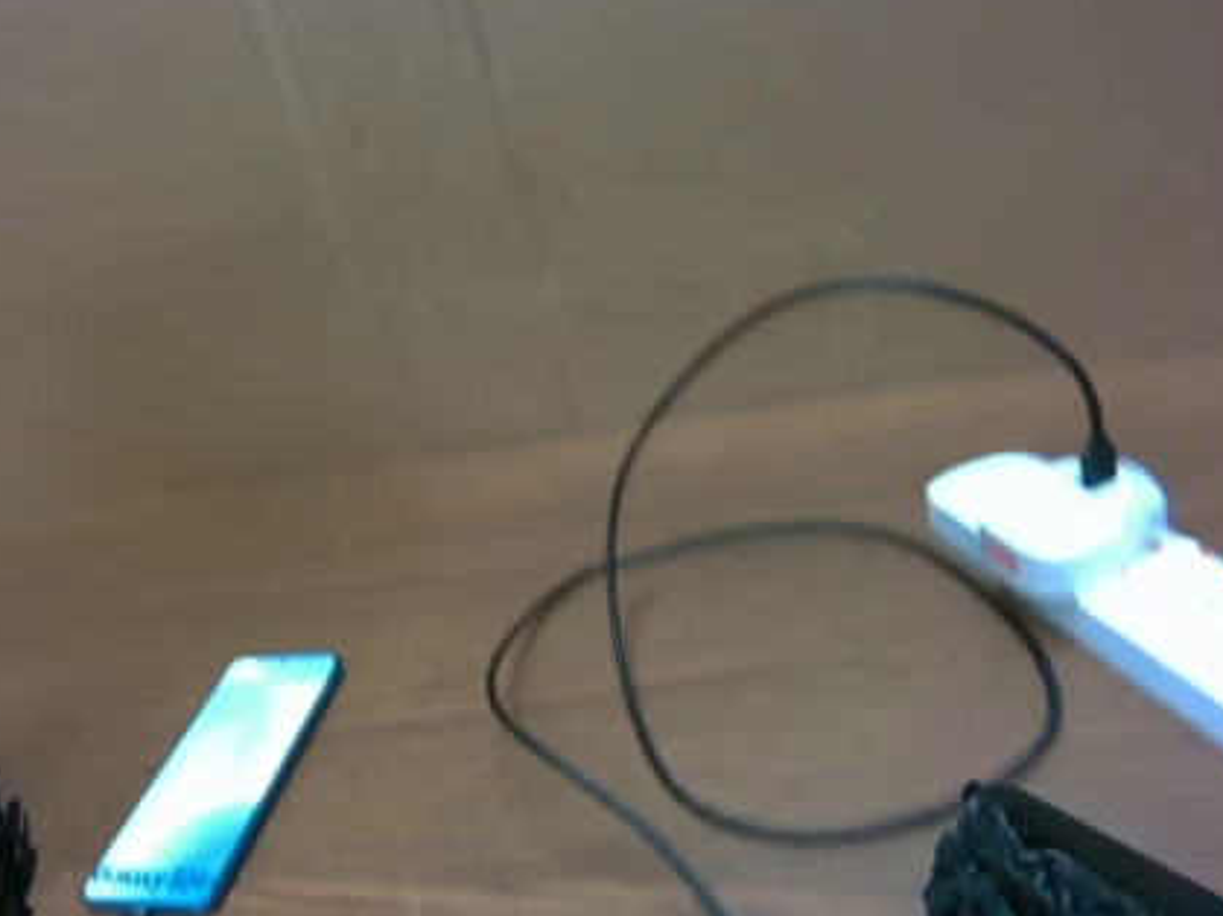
From this vantage point, how far off is the phone at (167,870)? No need to be exact. 432 millimeters
How far does the phone at (167,870) extend at its longest? No need to be exact. 154 millimeters
